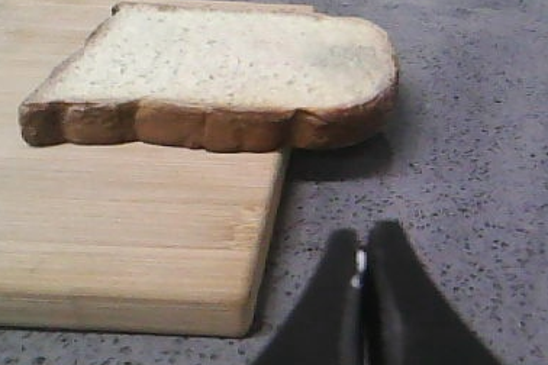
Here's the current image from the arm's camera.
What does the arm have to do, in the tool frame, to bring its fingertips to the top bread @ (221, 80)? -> Left by 6.0 centimetres, then down by 2.8 centimetres, then forward by 17.2 centimetres
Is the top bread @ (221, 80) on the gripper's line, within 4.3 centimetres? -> No
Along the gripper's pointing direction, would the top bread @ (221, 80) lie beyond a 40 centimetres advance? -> No
